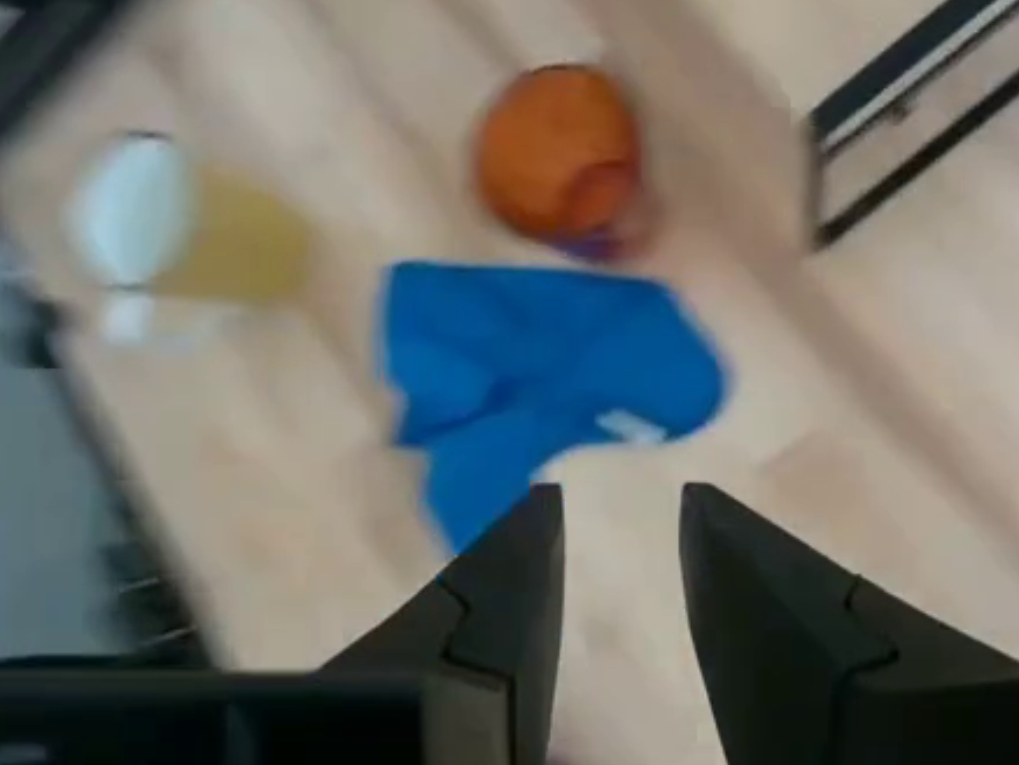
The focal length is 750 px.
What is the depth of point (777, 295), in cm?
43.5
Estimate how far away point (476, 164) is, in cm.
37.8
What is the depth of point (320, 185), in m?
0.534
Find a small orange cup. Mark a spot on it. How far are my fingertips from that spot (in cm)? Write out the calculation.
Where the fingertips would meet: pixel (632, 509), depth ≈ 10.9 cm
Small orange cup: pixel (558, 152), depth ≈ 36.1 cm
Ahead = object depth - fingertip depth = 36.1 - 10.9 = 25.2 cm
Right of the fingertips ≈ -1.1 cm
Down from the fingertips ≈ -12.8 cm
Total distance = √(ahead² + right² + down²) = √(25.2² + (-1.1)² + (-12.8)²) = 28.3 cm
